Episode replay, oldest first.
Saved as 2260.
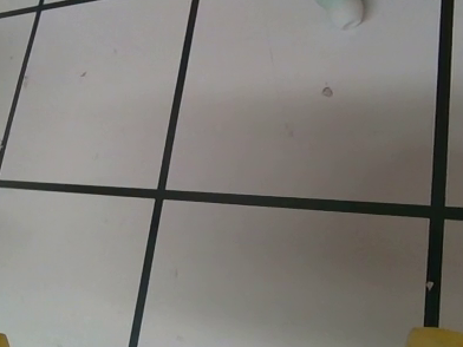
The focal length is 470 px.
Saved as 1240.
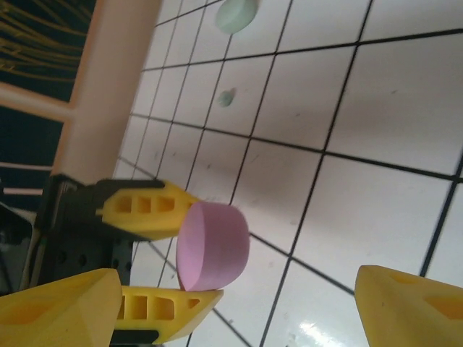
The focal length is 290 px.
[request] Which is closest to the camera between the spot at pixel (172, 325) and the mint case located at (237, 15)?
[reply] the spot at pixel (172, 325)
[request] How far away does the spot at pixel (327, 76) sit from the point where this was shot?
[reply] 26.8cm
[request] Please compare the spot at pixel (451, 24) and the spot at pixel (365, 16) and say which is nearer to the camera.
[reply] the spot at pixel (451, 24)
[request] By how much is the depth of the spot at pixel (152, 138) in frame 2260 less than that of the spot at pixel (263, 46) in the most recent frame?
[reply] 14.8cm
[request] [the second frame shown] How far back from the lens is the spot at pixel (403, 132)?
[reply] 20.9cm
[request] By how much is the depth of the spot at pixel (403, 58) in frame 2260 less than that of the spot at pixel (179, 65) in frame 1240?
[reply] 34.0cm
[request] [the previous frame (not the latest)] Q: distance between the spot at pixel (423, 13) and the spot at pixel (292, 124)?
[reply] 5.8cm
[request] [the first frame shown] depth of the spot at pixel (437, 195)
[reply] 14.7cm
